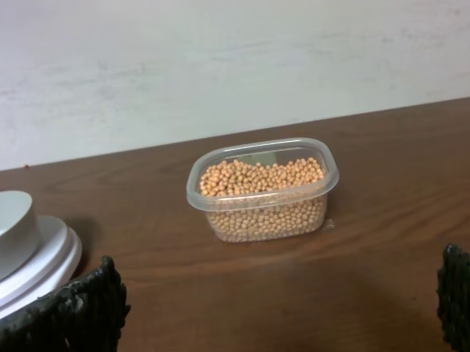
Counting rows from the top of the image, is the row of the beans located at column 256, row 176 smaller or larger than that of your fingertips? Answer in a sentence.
The row number is smaller for the beans located at column 256, row 176.
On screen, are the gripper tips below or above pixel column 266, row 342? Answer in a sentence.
The gripper tips appear above pixel column 266, row 342 in the photo.
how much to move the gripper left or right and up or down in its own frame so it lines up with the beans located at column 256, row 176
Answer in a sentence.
The sideways and vertical offset from the gripper's axis to the beans located at column 256, row 176 is 2.1 cm left and 8.6 cm down.
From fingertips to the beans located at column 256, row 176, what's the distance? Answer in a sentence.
The fingertips are 27.6 cm from the beans located at column 256, row 176.
